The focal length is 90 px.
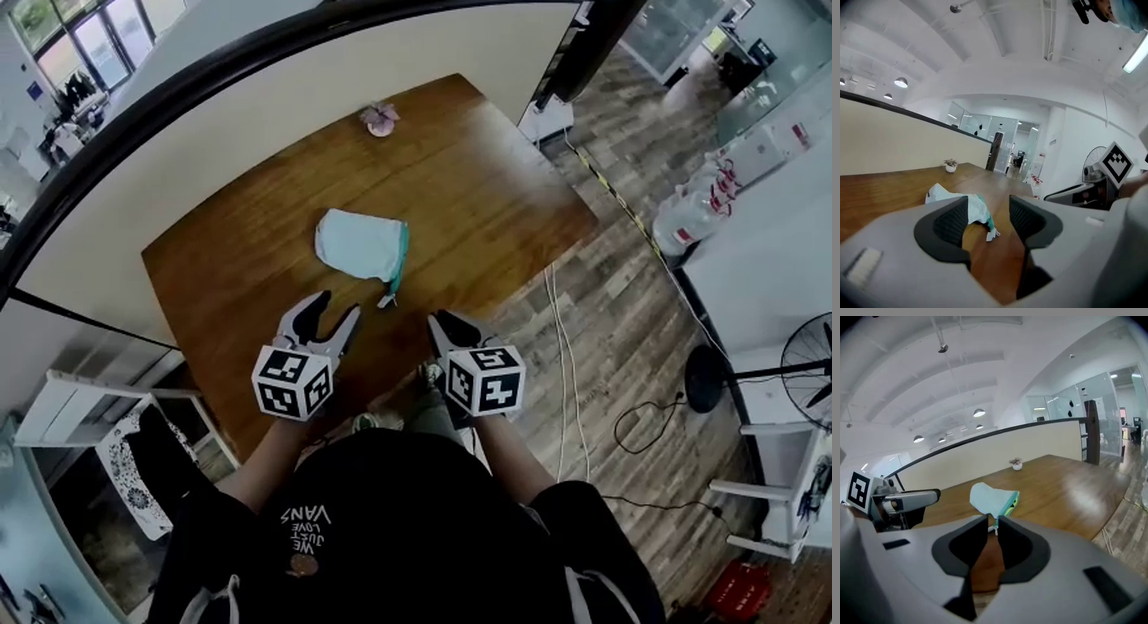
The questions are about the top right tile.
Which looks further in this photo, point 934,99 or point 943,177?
point 934,99

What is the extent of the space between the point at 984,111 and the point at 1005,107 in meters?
0.958

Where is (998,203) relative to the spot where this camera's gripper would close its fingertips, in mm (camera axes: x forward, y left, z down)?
(230, -11, 147)

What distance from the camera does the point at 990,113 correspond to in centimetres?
383.5

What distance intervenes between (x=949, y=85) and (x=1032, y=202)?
11.914 ft

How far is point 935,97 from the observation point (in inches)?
103.30

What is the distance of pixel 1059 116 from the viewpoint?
1906mm

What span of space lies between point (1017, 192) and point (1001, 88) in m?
2.240

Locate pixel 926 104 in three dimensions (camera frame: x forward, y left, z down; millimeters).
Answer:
(2819, 2664, -1978)

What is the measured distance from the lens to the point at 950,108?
327.6 centimetres

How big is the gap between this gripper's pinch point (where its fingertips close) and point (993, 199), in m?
0.287

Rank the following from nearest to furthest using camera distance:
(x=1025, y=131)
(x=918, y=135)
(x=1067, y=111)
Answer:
(x=918, y=135) < (x=1067, y=111) < (x=1025, y=131)

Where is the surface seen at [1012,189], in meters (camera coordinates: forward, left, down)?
(0.507, -0.111, 0.210)

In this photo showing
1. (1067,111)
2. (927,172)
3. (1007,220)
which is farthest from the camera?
(1067,111)

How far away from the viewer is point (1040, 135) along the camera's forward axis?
3185 millimetres

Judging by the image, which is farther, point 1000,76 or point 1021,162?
point 1021,162

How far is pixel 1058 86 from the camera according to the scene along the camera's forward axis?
145.4 centimetres

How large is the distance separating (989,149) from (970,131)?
3.251 meters

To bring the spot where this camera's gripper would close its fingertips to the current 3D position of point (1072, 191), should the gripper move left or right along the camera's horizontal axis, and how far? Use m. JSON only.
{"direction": "right", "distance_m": 0.141}

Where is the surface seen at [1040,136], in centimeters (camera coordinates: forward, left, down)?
(318.4, -176.3, -64.4)

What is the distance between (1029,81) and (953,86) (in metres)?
2.311

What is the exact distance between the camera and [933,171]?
43.4 cm

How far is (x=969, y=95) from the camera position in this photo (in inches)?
87.31

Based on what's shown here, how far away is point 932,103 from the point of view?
2748mm

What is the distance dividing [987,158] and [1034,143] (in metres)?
2.855

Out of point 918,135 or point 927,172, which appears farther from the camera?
point 927,172

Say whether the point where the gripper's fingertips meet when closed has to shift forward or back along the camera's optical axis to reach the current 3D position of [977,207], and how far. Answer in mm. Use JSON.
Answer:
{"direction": "forward", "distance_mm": 127}
